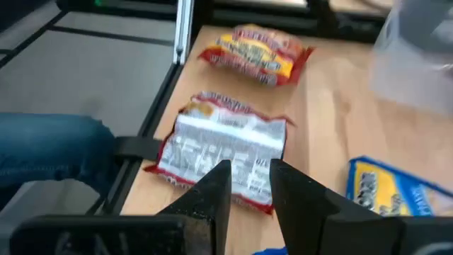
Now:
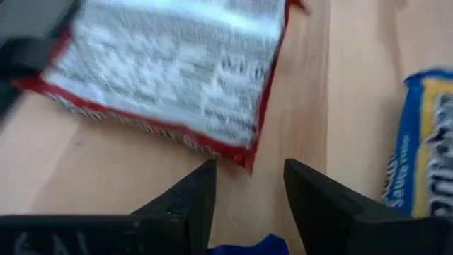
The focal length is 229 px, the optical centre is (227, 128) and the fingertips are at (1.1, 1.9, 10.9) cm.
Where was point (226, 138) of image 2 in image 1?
[260, 200]
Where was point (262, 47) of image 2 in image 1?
[275, 153]
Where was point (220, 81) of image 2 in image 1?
[256, 171]
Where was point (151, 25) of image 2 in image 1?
[219, 140]
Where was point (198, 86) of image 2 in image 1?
[246, 174]
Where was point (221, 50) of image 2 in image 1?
[256, 155]
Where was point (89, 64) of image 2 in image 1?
[185, 159]
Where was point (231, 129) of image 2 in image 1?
[262, 196]
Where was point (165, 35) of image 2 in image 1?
[227, 146]
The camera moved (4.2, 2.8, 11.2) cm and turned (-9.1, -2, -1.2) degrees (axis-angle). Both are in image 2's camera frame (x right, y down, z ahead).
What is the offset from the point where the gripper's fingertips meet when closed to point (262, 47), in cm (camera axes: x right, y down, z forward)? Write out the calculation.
In image 1: (275, 153)
Lens distortion: small
Corrected for the turn = (275, 153) rotated by (9.1, 2, 1.2) degrees = (283, 118)
Disparity in y = 118 - 47 = 71 px
Pixels from centre = 118 - 128 = -10 px
Depth = (focal length · move down - pixels from centre · move ahead) / disparity = (229 · 2.8 - (-10) · 11.2) / 71 = (641.2 - (-112)) / 71 = 753.2 / 71 = 10.6 cm
Right of the camera = (x - centre x) · depth / focal length = (262 - 227) · 10.6 / 229 = 1.6 cm
Down from the camera = (y - centre y) · depth / focal length = (47 - 128) · 10.6 / 229 = -3.7 cm
From the fingertips = (right, down, depth) - fingertips = (1.6, -3.7, 10.6) - (1.1, 1.9, 10.9) = (0.5, -5.6, -0.3) cm
Between the fingers? no
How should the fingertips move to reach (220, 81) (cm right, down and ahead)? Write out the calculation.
In image 1: (256, 171)
Lens distortion: small
Corrected for the turn = (256, 171) rotated by (9.1, 2, 1.2) degrees = (263, 135)
Disparity in y = 135 - 81 = 54 px
Pixels from centre = 135 - 128 = 7 px
Depth = (focal length · move down - pixels from centre · move ahead) / disparity = (229 · 2.8 - 7 · 11.2) / 54 = (641.2 - 78.4) / 54 = 562.8 / 54 = 10.4 cm
Right of the camera = (x - centre x) · depth / focal length = (220 - 227) · 10.4 / 229 = -0.3 cm
Down from the camera = (y - centre y) · depth / focal length = (81 - 128) · 10.4 / 229 = -2.1 cm
From the fingertips = (right, down, depth) - fingertips = (-0.3, -2.1, 10.4) - (1.1, 1.9, 10.9) = (-1.4, -4.0, -0.5) cm
Between the fingers? no
